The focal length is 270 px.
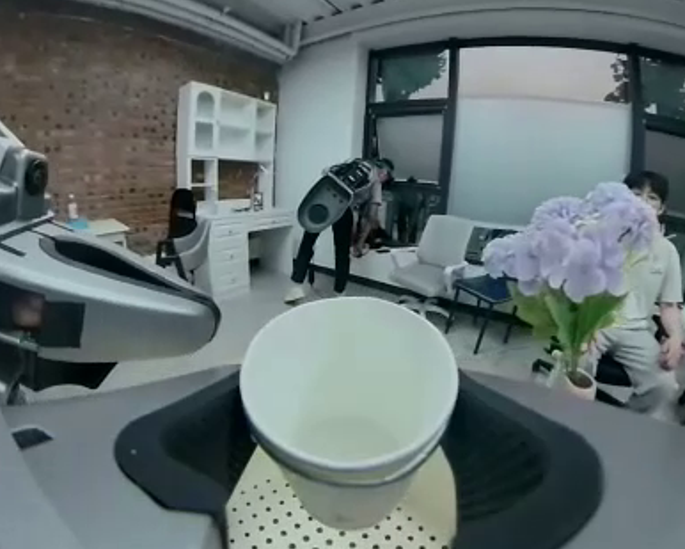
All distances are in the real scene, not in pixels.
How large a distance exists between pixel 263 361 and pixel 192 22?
293.0 cm

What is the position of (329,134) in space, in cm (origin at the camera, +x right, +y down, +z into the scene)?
(-15.4, -148.3, 260.8)

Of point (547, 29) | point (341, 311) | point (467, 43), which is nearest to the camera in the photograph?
point (341, 311)

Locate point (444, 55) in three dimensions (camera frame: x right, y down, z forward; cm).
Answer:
(100.0, -214.0, 202.4)

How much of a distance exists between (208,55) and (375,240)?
8.631 feet

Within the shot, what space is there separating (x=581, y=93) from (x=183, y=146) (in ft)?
11.54

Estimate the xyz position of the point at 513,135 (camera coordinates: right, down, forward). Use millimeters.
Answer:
(1523, -1201, 1917)

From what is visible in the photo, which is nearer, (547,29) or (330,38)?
(547,29)

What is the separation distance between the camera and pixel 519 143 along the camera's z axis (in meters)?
1.91

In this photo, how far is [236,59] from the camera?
2248 millimetres

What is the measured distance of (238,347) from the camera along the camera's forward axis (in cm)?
175.6

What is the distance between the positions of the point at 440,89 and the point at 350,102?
92.6 centimetres

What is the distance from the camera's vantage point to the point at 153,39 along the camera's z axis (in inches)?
61.09

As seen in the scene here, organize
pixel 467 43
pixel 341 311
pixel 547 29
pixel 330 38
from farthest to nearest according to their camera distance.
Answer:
pixel 330 38 > pixel 467 43 > pixel 547 29 > pixel 341 311

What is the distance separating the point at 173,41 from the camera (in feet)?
5.54

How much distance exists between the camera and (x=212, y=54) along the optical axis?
2.02 metres

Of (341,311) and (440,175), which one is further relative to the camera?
(440,175)

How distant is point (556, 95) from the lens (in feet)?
5.22

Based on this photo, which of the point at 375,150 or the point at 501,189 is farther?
the point at 375,150

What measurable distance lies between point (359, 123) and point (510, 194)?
1678mm

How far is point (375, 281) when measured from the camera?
261.7cm

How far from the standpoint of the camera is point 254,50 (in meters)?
2.22

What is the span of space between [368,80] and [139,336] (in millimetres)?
3215
